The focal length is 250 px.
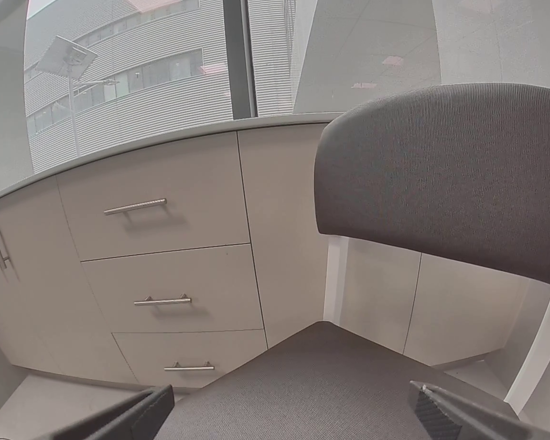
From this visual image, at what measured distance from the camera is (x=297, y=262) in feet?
1.700

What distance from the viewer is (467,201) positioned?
223mm

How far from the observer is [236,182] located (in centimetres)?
47.8

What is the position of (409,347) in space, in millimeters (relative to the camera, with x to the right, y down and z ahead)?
(371, 337, 562)

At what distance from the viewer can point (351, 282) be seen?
20.61 inches

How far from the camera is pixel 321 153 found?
0.374m

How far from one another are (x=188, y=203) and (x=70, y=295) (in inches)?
18.40

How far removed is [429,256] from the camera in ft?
1.627

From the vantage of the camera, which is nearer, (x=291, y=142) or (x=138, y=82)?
(x=291, y=142)

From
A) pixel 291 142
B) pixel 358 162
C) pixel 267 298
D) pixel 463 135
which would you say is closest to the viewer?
pixel 463 135

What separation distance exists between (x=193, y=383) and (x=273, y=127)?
0.723m

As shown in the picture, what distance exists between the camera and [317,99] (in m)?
0.865

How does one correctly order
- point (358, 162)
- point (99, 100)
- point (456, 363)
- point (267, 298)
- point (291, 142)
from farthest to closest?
point (99, 100) > point (456, 363) > point (267, 298) > point (291, 142) > point (358, 162)

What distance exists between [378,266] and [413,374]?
269 millimetres

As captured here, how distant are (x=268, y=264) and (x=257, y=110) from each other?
62.0 cm

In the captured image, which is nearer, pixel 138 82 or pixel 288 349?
pixel 288 349

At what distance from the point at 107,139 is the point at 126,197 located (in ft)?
2.214

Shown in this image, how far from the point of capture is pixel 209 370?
0.610 metres

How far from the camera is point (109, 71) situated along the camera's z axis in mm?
858

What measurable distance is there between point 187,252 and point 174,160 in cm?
19.1

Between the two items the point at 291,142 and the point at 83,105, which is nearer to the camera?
the point at 291,142

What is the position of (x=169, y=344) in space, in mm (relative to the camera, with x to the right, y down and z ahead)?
(-291, 327, 587)

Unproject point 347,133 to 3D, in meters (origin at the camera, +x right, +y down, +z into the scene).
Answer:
(0.100, -0.124, 0.338)
